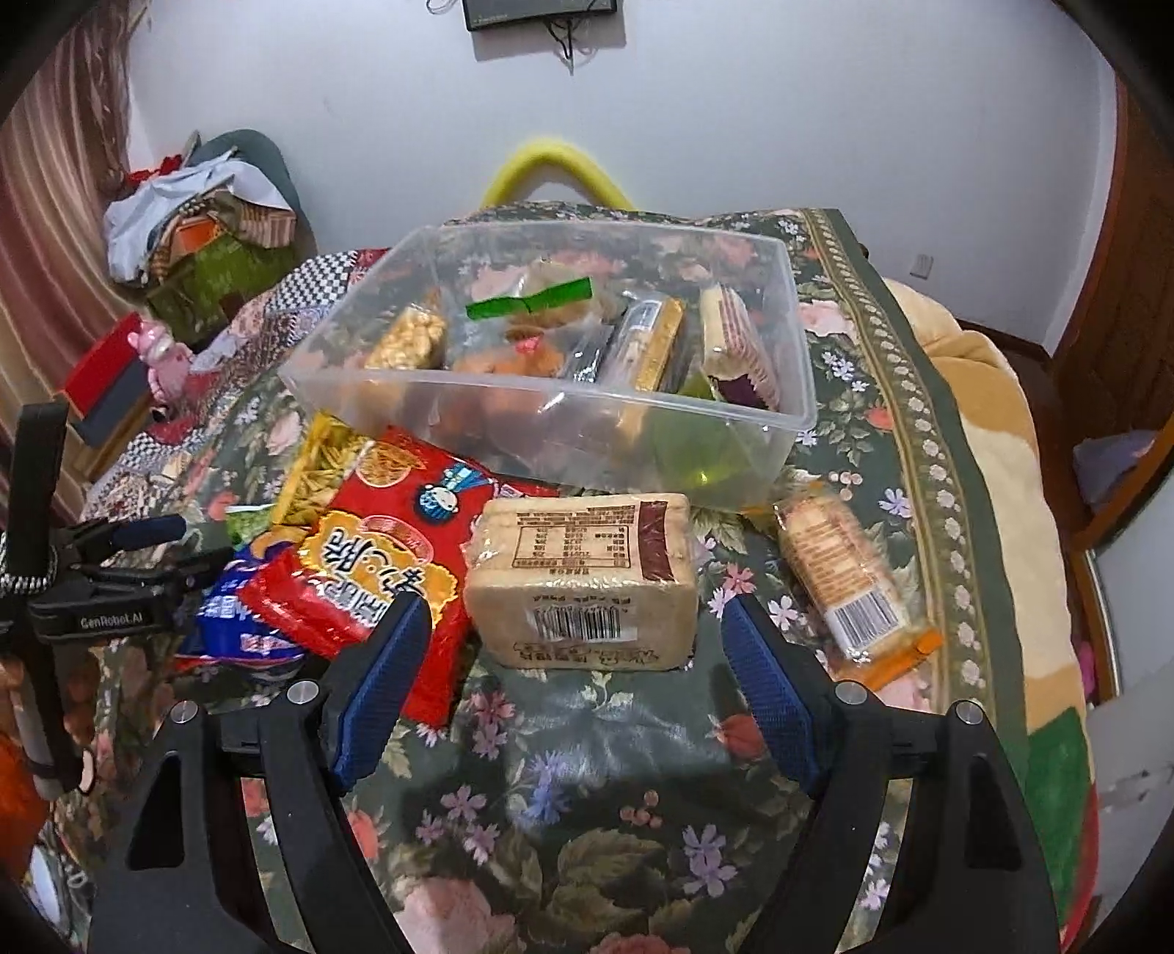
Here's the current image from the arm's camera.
the depth at the beige wafer block? Reply in plain English. -> It's roughly 12.8 cm from the lens.
distance camera the red snack bag
Reply in plain English. -> Estimated at 16.1 cm.
what is distance between the beige wafer block at pixel (584, 580) and the red snack bag at pixel (389, 558)
Reply in plain English. -> Approximately 7.9 cm.
Test: the beige wafer block width greater than 10 cm? -> Nope.
What distance separates the floral tablecloth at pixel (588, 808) from the camera? Reply in plain English. -> The floral tablecloth sits about 12.5 cm away.
distance from camera to the smaller biscuit pack? Reply in plain English. -> About 14.5 cm from the camera.
